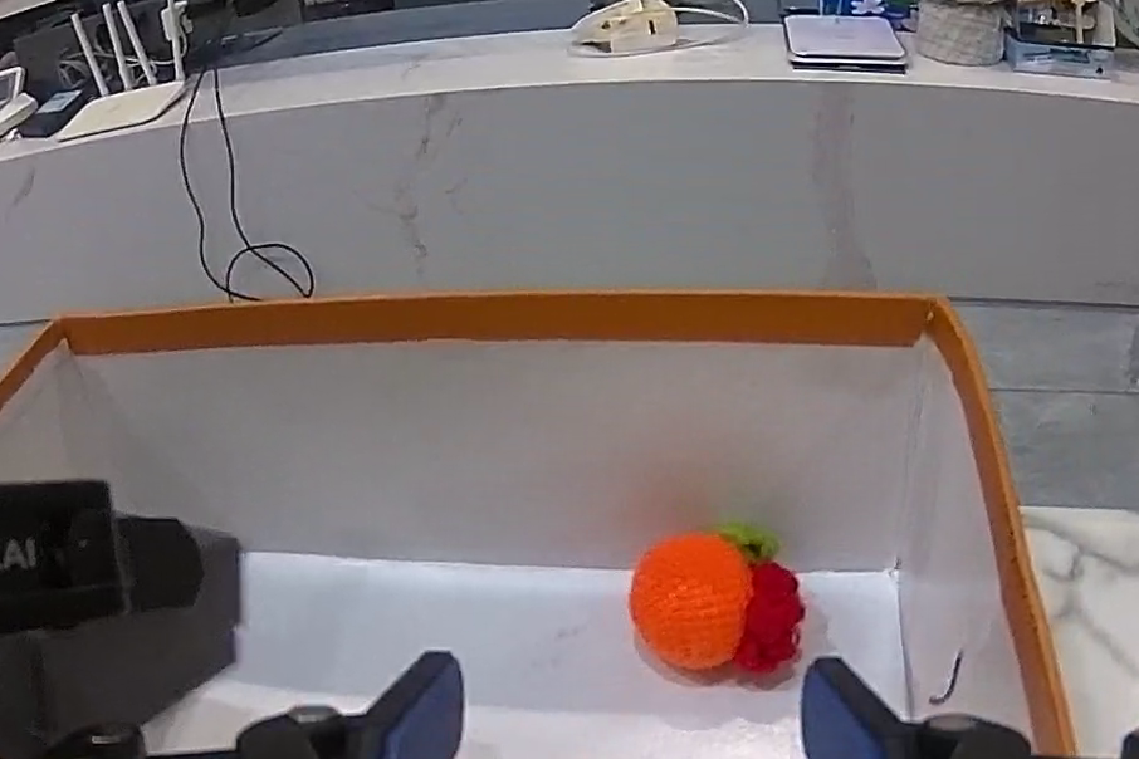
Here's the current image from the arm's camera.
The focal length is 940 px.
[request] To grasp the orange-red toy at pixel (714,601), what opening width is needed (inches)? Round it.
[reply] Around 2 inches
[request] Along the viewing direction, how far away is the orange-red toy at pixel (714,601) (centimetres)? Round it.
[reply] Around 28 centimetres
